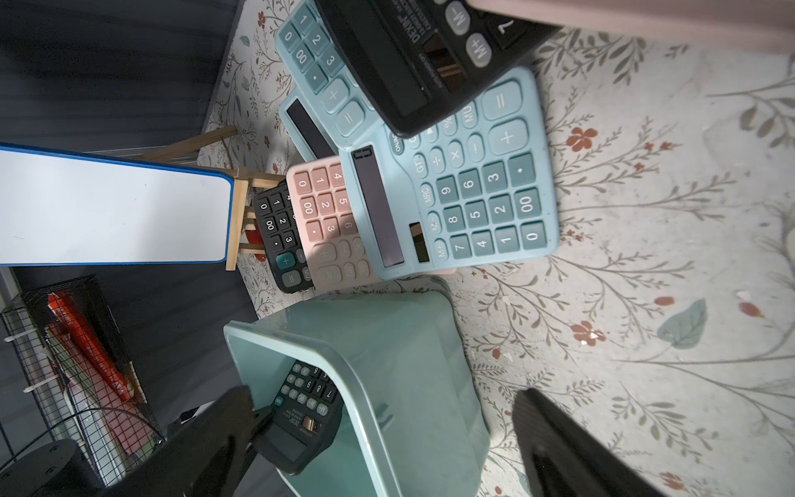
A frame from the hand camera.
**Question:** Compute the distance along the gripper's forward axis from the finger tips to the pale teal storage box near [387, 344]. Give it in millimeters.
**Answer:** 88 millimeters

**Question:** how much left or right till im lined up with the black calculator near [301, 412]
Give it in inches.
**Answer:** left 4.1 inches

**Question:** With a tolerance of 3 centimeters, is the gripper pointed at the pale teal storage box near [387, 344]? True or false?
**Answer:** false

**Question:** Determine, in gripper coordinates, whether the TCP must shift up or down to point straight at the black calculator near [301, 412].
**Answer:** down

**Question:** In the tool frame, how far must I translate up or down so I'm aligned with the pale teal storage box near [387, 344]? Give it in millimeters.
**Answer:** down 64 millimeters

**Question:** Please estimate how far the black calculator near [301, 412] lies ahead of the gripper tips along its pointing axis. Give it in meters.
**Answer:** 0.153 meters

